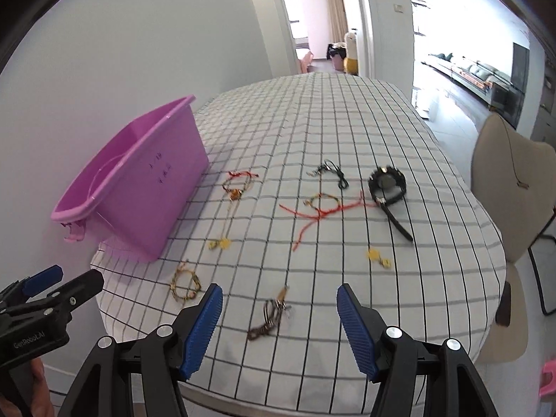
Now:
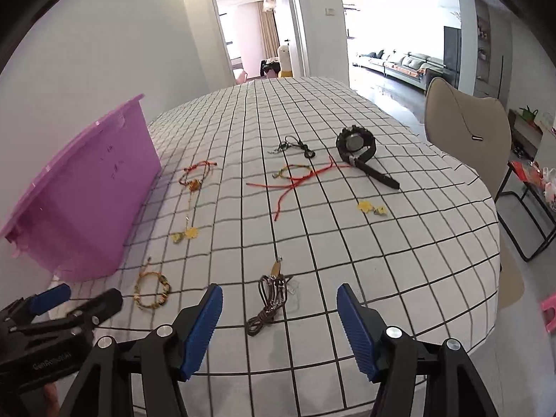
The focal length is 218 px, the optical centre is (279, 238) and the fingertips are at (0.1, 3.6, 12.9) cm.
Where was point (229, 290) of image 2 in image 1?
[243, 302]
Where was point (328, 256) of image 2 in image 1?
[325, 295]
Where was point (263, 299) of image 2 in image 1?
[264, 316]
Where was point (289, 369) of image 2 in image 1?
[271, 371]
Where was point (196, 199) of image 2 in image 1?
[234, 209]
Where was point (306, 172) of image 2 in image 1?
[334, 205]
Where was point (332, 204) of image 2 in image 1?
[345, 246]
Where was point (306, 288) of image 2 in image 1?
[299, 317]
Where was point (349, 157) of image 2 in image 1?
[376, 197]
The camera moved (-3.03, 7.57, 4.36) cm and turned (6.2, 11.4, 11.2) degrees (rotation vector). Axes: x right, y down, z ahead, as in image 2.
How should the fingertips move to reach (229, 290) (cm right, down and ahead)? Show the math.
Same point in image 1: (243, 302)
Lens distortion: small
Without the rotation = (243, 302) rotated by (-6.2, -11.4, -11.2) degrees = (211, 343)
Shift in y = 343 - 290 = 53 px
Pixels from centre = 343 - 238 = 105 px
Depth = (focal length · move down - pixels from centre · move ahead) / shift = (218 · 7.57 - 105 · 4.36) / 53 = (1650.26 - 457.8) / 53 = 1192.46 / 53 = 22.5 cm
Right of the camera ≈ -5.3 cm
Down from the camera ≈ 5.6 cm
Offset = (right, down, depth) - fingertips = (-5.3, 5.6, 22.5) - (0.1, 3.6, 12.9) = (-5.4, 2.0, 9.6) cm
Between the fingers? no
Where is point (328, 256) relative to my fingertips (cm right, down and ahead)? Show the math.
Same point in image 1: (325, 295)
Lens distortion: small
Without the rotation = (325, 295) rotated by (-6.2, -11.4, -11.2) degrees = (294, 313)
Shift in y = 313 - 256 = 57 px
Pixels from centre = 313 - 238 = 75 px
Depth = (focal length · move down - pixels from centre · move ahead) / shift = (218 · 7.57 - 75 · 4.36) / 57 = (1650.26 - 327) / 57 = 1323.26 / 57 = 23.2 cm
Right of the camera ≈ 5.4 cm
Down from the camera ≈ 2.0 cm
Offset = (right, down, depth) - fingertips = (5.4, 2.0, 23.2) - (0.1, 3.6, 12.9) = (5.3, -1.6, 10.3) cm
Between the fingers? no
